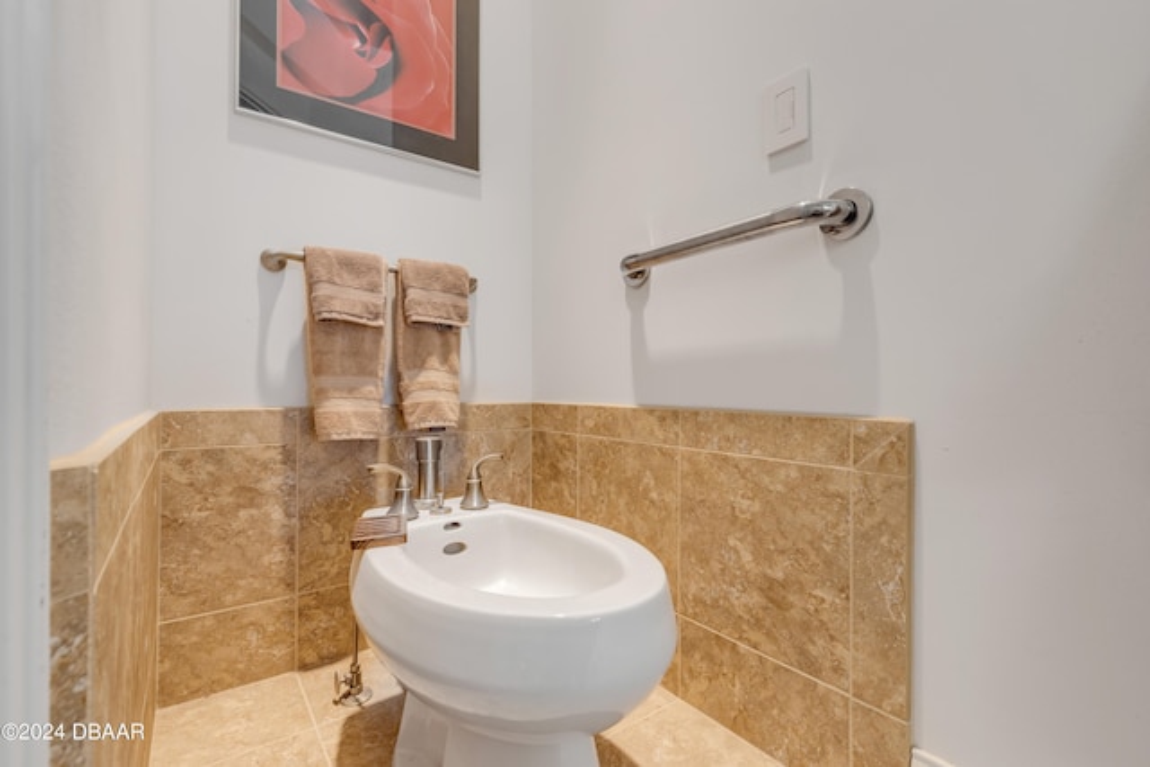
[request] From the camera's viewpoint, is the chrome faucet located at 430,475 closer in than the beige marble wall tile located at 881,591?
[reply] No
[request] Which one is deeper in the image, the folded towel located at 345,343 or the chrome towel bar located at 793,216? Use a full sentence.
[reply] Of the chrome towel bar located at 793,216 and the folded towel located at 345,343, the one with the larger depth is the folded towel.
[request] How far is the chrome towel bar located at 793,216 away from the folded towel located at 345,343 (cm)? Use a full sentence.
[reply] The vector from the chrome towel bar located at 793,216 to the folded towel located at 345,343 has a length of 80.2cm.
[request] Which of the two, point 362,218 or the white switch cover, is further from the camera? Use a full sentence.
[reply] Between point 362,218 and the white switch cover, the greater distance from the camera belongs to point 362,218.
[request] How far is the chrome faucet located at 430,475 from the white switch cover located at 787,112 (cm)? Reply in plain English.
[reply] Straight-line distance, the chrome faucet located at 430,475 to the white switch cover located at 787,112: 87.7cm.
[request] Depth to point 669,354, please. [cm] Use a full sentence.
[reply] The distance from the camera to point 669,354 is 110.8cm.
